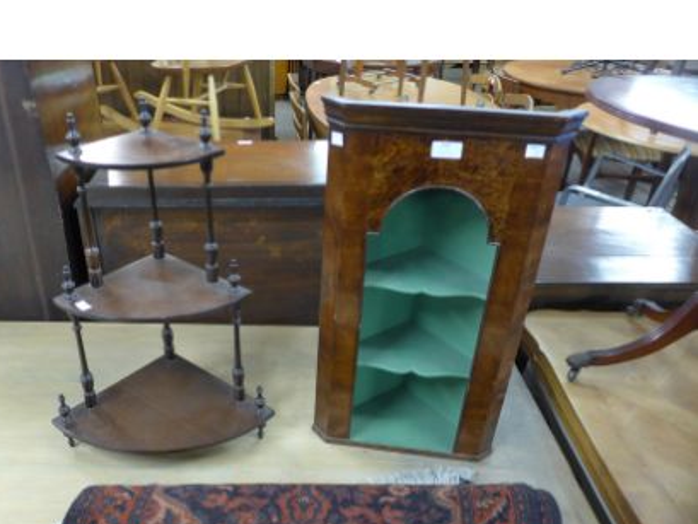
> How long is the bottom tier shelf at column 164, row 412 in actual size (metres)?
0.46
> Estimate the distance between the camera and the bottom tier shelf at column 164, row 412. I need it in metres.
1.75
